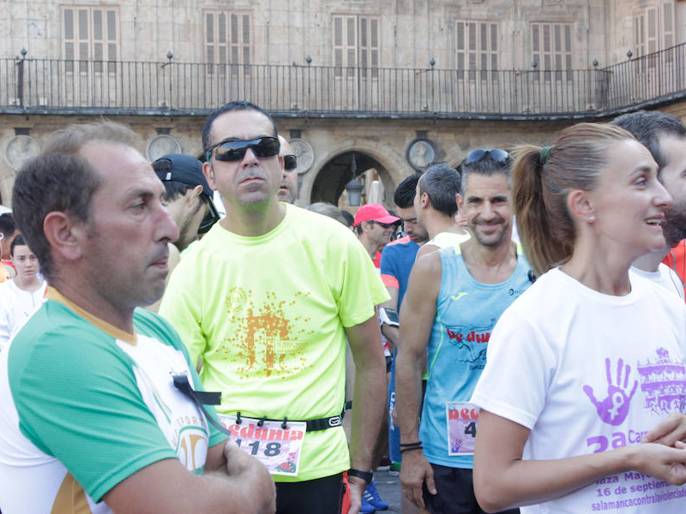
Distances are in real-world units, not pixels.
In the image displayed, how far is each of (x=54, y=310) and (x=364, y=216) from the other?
21.2ft

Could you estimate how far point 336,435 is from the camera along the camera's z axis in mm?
3070

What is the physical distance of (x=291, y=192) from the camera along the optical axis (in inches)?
194

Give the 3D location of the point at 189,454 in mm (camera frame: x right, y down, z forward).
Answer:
(-324, 416, 1834)

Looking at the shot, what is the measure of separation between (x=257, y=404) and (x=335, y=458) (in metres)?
0.34

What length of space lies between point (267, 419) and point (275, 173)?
884 mm

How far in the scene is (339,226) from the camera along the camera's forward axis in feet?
10.7

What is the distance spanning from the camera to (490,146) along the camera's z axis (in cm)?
2331

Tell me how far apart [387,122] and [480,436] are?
2088cm

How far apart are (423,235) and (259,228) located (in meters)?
3.41

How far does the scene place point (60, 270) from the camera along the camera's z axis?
70.3 inches

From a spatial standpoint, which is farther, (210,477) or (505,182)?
(505,182)

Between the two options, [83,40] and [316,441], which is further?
[83,40]

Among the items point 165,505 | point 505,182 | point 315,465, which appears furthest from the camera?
point 505,182

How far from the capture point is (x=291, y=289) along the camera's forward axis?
3065 mm

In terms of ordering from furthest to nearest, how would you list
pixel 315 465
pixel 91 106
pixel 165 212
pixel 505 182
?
pixel 91 106, pixel 505 182, pixel 315 465, pixel 165 212

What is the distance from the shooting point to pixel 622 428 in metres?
2.13

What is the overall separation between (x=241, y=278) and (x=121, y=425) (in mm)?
1507

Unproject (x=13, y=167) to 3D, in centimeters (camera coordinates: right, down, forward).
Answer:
(-806, -219, 2123)

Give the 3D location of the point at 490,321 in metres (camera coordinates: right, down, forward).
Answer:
(0.61, 0.27, 3.58)

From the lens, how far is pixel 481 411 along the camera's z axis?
85.4 inches

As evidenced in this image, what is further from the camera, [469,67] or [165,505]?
[469,67]

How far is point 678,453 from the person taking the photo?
2024mm
